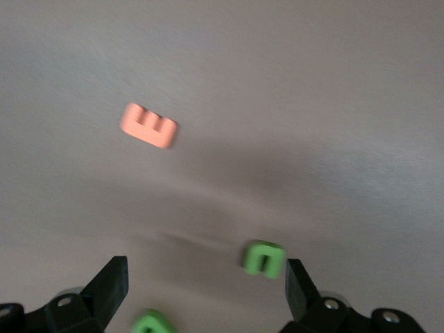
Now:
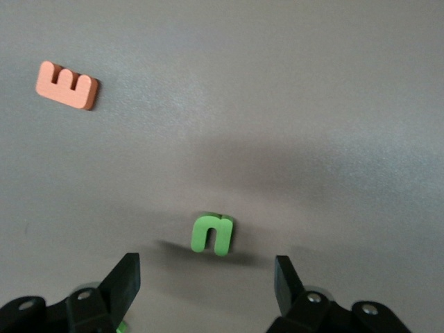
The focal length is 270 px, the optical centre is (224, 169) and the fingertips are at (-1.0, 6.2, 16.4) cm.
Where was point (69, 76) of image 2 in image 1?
[152, 118]
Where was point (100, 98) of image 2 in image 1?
[178, 139]
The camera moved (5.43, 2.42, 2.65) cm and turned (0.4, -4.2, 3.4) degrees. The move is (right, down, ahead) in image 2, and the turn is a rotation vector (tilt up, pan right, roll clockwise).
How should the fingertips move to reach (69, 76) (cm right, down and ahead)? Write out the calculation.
In image 1: (152, 118)
Lens distortion: small
Corrected for the turn = (152, 118) rotated by (-0.4, 4.2, -3.4) degrees = (170, 124)
Shift in x = 170 − 69 = 101 px
Pixels from centre = 170 − 224 = -54 px
Depth = (focal length × move right − pixels from centre × move ahead) / shift = (270 × 5.43 − (-54) × 2.65) / 101 = (1466.1 − (-143.1)) / 101 = 1609.2 / 101 = 15.9 cm
Right of the camera = (x − centre x) × depth / focal length = (69 − 224) × 15.9 / 270 = -9.1 cm
Down from the camera = (y − centre y) × depth / focal length = (76 − 169) × 15.9 / 270 = -5.5 cm
Offset = (right, down, depth) − fingertips = (-9.1, -5.5, 15.9) − (-1.0, 6.2, 16.4) = (-8.1, -11.7, -0.5) cm
If I closed now, would that point be between the fingertips? no
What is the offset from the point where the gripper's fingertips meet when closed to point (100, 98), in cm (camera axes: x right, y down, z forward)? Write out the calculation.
In image 1: (178, 139)
Lens distortion: small
Corrected for the turn = (178, 139) rotated by (-0.4, 4.2, -3.4) degrees = (197, 143)
Shift in x = 197 − 100 = 97 px
Pixels from centre = 197 − 224 = -27 px
Depth = (focal length × move right − pixels from centre × move ahead) / shift = (270 × 5.43 − (-27) × 2.65) / 97 = (1466.1 − (-71.55)) / 97 = 1537.65 / 97 = 15.9 cm
Right of the camera = (x − centre x) × depth / focal length = (100 − 224) × 15.9 / 270 = -7.3 cm
Down from the camera = (y − centre y) × depth / focal length = (98 − 169) × 15.9 / 270 = -4.2 cm
Offset = (right, down, depth) − fingertips = (-7.3, -4.2, 15.9) − (-1.0, 6.2, 16.4) = (-6.3, -10.4, -0.5) cm
If I closed now, would that point be between the fingertips? no
